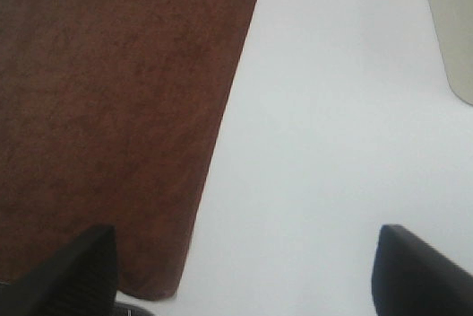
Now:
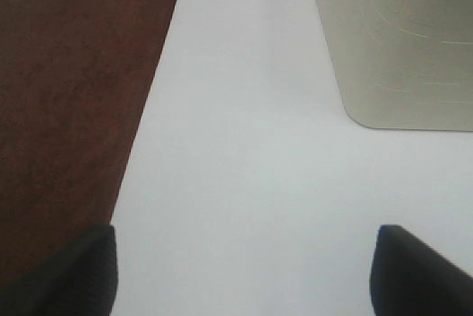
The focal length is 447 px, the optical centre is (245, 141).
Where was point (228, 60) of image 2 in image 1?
[321, 30]
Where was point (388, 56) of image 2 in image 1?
out of view
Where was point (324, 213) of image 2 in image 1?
[423, 199]
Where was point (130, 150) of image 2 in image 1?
[220, 123]
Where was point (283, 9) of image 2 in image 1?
out of view
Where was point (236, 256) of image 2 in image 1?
[326, 238]
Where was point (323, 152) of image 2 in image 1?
[423, 132]
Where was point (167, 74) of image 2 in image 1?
[257, 45]
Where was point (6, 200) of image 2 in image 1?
[106, 168]
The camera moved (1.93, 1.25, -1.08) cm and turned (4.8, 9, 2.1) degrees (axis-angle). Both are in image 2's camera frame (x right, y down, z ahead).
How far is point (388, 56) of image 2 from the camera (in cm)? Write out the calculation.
Same point in image 1: out of view, so can't triangulate
Estimated depth: about 38.7 cm
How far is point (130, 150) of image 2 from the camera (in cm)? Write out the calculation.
Same point in image 1: (220, 123)
Lens distortion: small
With the camera's turn undone = (220, 123) rotated by (-4.8, -9, -2.1) degrees = (148, 163)
Shift in x = 148 - 130 = 18 px
Pixels from centre = 148 - 245 = -97 px
Depth = (focal length * move right - pixels from centre * move ahead) / shift = (447 * 1.93 - (-97) * (-1.08)) / 18 = (862.71 - 104.76) / 18 = 757.95 / 18 = 42.1 cm
